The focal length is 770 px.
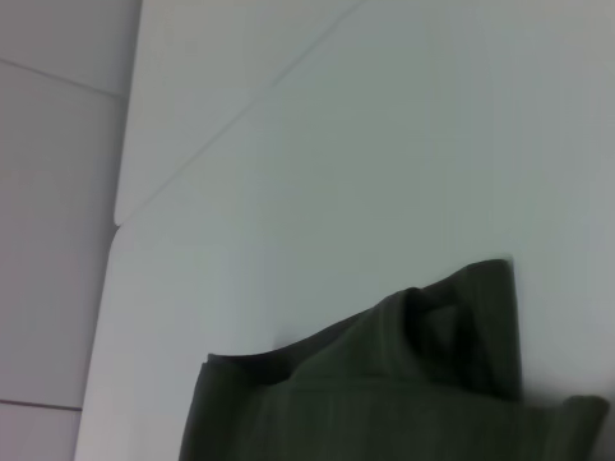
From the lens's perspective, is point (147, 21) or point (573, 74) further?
point (147, 21)

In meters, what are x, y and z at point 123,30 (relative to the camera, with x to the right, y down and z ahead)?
(-0.241, -0.263, 1.034)

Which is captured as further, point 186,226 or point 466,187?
point 186,226

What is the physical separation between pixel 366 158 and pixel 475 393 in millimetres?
176

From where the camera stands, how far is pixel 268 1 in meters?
0.63

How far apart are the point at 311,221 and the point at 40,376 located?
0.51 meters

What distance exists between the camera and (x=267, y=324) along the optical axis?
0.50m

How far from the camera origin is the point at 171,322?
67.7 cm

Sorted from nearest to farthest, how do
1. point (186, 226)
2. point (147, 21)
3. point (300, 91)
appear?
point (300, 91) < point (186, 226) < point (147, 21)

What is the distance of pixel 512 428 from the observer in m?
0.26

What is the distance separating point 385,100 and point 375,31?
2.15 inches

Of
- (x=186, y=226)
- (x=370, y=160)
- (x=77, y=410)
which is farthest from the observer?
(x=77, y=410)

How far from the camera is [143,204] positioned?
838mm

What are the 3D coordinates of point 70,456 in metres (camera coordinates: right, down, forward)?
(-0.254, 0.243, 0.852)

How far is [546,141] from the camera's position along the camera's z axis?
1.016 feet

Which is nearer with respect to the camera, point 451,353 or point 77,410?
point 451,353

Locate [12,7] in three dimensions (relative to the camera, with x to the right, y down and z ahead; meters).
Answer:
(-0.356, -0.270, 0.963)

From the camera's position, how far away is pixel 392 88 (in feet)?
1.41

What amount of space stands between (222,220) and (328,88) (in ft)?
0.55

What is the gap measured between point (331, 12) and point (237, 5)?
0.662ft

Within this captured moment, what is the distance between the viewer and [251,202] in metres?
0.58

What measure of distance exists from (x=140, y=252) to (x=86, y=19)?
36.9 centimetres

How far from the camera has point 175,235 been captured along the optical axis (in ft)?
2.37
